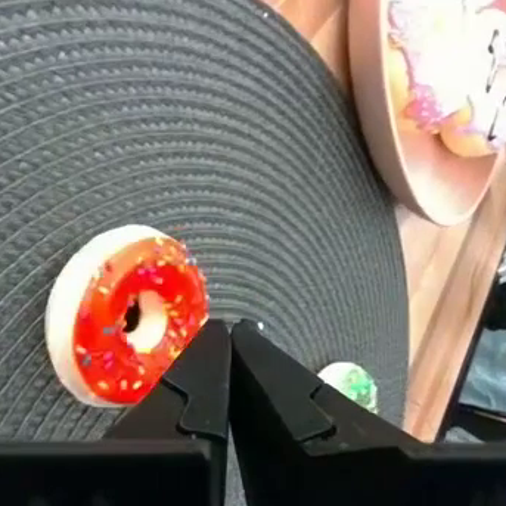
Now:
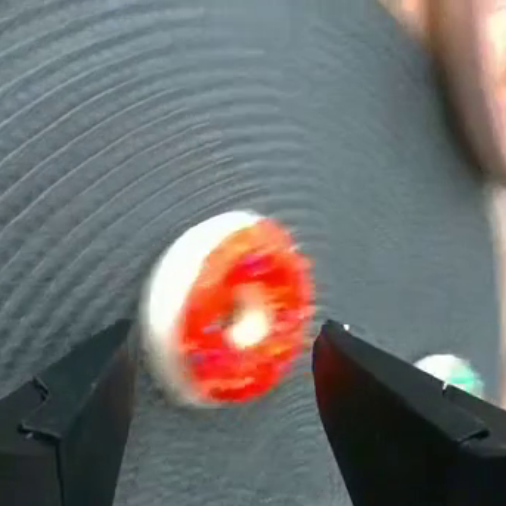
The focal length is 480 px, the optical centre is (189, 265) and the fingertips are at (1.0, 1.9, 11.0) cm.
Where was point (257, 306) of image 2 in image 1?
[153, 313]
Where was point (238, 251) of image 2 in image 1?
[136, 261]
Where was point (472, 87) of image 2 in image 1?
[379, 117]
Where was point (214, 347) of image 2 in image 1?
[109, 351]
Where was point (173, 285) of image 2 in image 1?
[73, 290]
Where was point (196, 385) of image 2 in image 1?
[91, 386]
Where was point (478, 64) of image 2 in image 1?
[383, 96]
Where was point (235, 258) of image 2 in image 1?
[133, 268]
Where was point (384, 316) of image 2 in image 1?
[290, 324]
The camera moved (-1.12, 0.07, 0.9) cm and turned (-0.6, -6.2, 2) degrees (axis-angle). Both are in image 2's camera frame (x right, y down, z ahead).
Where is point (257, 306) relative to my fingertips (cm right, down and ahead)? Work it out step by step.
Match in image 1: (153, 313)
Lens distortion: small
Without the rotation = (153, 313) rotated by (0.6, 6.2, -2) degrees = (207, 308)
Parallax in x = 207 - 257 = -50 px
Pixels from centre = 207 - 189 = 18 px
Depth = (focal length * move right - pixels from centre * move ahead) / parallax = (480 * (-1.12) - 18 * 0.9) / (-50) = (-537.6 - 16.2) / (-50) = -553.8 / (-50) = 11.1 cm
Right of the camera = (x - centre x) * depth / focal length = (257 - 189) * 11.1 / 480 = 1.6 cm
Down from the camera = (y - centre y) * depth / focal length = (306 - 265) * 11.1 / 480 = 0.9 cm
Offset = (right, down, depth) - fingertips = (1.6, 0.9, 11.1) - (1.0, 1.9, 11.0) = (0.6, -1.0, 0.1) cm
Between the fingers? yes
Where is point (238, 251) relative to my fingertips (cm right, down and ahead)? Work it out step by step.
Match in image 1: (136, 261)
Lens distortion: small
Without the rotation = (136, 261) rotated by (0.6, 6.2, -2) degrees = (188, 257)
Parallax in x = 188 - 238 = -50 px
Pixels from centre = 188 - 189 = -1 px
Depth = (focal length * move right - pixels from centre * move ahead) / parallax = (480 * (-1.12) - (-1) * 0.9) / (-50) = (-537.6 - (-0.9)) / (-50) = -536.7 / (-50) = 10.7 cm
Right of the camera = (x - centre x) * depth / focal length = (238 - 189) * 10.7 / 480 = 1.1 cm
Down from the camera = (y - centre y) * depth / focal length = (251 - 265) * 10.7 / 480 = -0.3 cm
Offset = (right, down, depth) - fingertips = (1.1, -0.3, 10.7) - (1.0, 1.9, 11.0) = (0.1, -2.2, -0.3) cm
Between the fingers? no
